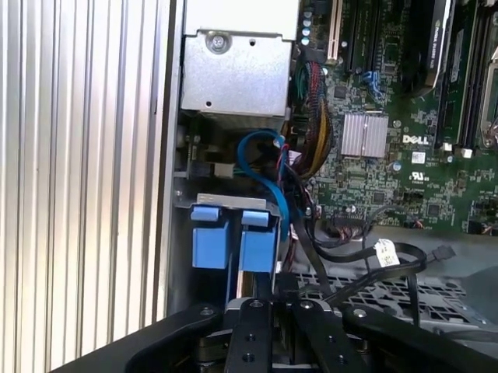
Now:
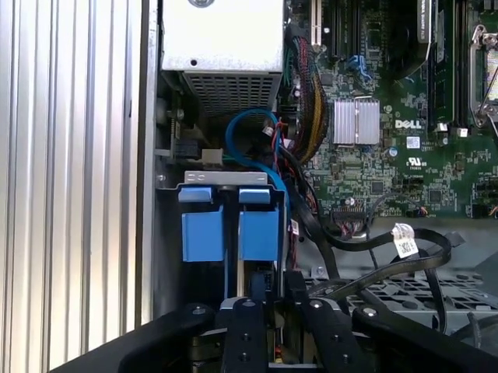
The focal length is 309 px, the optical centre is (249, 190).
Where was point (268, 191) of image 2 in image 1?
[266, 215]
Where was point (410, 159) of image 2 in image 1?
[413, 173]
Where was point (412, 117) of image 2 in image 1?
[420, 133]
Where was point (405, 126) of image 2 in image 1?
[412, 141]
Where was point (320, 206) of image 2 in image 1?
[323, 211]
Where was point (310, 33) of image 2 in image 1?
[326, 48]
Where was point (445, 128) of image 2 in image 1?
[450, 148]
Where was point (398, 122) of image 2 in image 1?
[405, 137]
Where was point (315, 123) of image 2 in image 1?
[319, 145]
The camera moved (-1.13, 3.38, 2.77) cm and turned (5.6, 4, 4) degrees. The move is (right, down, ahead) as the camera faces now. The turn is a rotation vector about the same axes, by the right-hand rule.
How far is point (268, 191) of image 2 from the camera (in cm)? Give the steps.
Match in image 1: (266, 215)
Lens distortion: small
Without the rotation = (266, 215) rotated by (-5.6, -4, -4) degrees = (247, 245)
Disparity in y = 245 - 191 = 54 px
Pixels from centre = 245 - 190 = 55 px
Depth = (focal length · move down - pixels from centre · move ahead) / disparity = (309 · 3.38 - 55 · 2.77) / 54 = (1044.42 - 152.35) / 54 = 892.07 / 54 = 16.5 cm
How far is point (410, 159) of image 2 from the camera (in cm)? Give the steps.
Match in image 1: (413, 173)
Lens distortion: small
Without the rotation = (413, 173) rotated by (-5.6, -4, -4) degrees = (385, 193)
Disparity in y = 193 - 159 = 34 px
Pixels from centre = 193 - 190 = 3 px
Depth = (focal length · move down - pixels from centre · move ahead) / disparity = (309 · 3.38 - 3 · 2.77) / 34 = (1044.42 - 8.31) / 34 = 1036.11 / 34 = 30.5 cm
